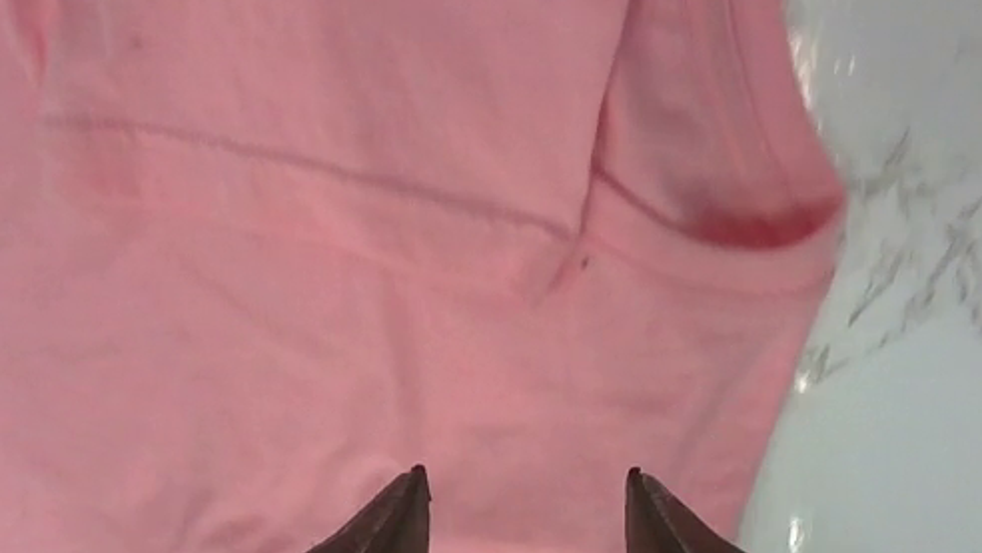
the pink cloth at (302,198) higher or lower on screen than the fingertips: Higher
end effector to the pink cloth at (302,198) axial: 11 cm
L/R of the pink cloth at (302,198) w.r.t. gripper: Left
